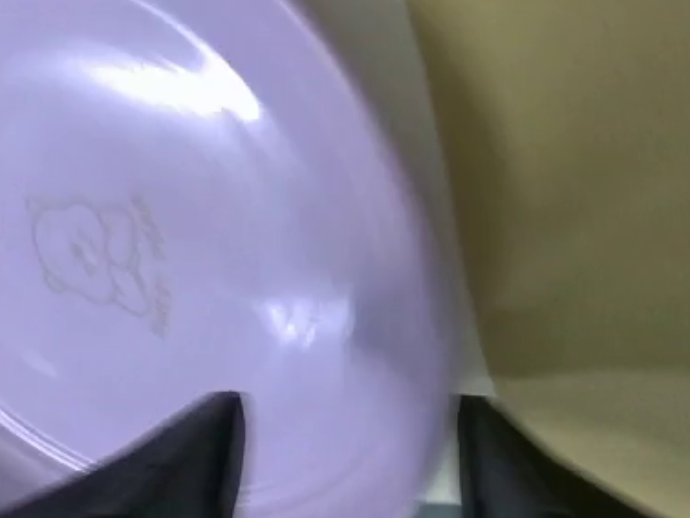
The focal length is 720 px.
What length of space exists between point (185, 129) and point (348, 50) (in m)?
0.04

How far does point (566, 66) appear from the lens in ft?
0.39

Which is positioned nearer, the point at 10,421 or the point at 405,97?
the point at 405,97

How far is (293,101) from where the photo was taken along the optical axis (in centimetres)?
13.9

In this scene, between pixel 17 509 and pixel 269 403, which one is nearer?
pixel 17 509

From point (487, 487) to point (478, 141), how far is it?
0.204 feet

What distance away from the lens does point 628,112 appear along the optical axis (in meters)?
0.12

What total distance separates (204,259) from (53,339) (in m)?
0.07

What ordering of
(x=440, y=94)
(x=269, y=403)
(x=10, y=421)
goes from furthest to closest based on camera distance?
(x=10, y=421), (x=269, y=403), (x=440, y=94)

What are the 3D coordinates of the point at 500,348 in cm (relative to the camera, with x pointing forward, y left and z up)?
(15.3, -3.4, -1.9)

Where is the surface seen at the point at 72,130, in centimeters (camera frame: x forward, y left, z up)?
(16.8, 6.2, 2.9)

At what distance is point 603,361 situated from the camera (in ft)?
0.47

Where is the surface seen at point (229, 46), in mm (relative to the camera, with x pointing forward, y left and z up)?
(140, 22, 40)

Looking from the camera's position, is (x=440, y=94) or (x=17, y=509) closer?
(x=17, y=509)

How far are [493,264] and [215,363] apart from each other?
0.08m

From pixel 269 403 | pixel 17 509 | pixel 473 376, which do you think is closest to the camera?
pixel 17 509

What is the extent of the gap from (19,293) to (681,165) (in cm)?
17.5

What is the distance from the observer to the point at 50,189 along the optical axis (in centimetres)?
18.1

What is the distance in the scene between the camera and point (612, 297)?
0.443ft

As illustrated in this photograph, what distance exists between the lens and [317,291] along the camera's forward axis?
0.16 meters

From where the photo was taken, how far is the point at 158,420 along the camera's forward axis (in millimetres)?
209

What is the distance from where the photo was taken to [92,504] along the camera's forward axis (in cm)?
8.8

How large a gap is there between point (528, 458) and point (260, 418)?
0.10m
